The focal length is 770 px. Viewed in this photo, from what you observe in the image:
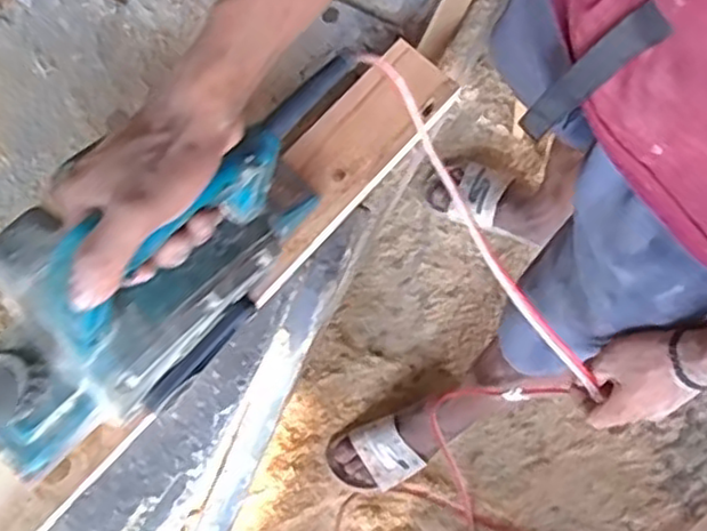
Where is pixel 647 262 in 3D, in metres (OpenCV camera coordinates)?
(0.217, -0.003, 0.569)

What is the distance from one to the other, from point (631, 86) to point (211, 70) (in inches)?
10.87

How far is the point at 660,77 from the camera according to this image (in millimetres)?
462

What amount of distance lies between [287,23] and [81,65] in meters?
0.28

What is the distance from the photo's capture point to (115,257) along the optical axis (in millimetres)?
375

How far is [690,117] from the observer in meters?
0.46

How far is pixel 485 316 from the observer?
130.3 centimetres

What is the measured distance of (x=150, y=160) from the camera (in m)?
0.38

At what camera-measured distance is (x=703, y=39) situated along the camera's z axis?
1.292 feet

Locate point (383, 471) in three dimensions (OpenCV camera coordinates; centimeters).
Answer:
(4.6, 31.9, 120.3)

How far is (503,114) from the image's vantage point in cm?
137.6

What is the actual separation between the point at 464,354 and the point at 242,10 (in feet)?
3.25

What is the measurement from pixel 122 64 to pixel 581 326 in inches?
17.03

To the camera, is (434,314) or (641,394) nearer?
(641,394)

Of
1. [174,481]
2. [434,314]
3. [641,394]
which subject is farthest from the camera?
[434,314]

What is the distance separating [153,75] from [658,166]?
38.9 centimetres

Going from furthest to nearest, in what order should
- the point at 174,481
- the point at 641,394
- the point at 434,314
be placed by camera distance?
1. the point at 434,314
2. the point at 641,394
3. the point at 174,481

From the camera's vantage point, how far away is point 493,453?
4.106 feet

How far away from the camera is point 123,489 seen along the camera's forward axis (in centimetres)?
53.3

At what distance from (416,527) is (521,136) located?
688mm

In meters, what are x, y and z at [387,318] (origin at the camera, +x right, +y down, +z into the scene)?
(0.057, 0.087, 1.298)
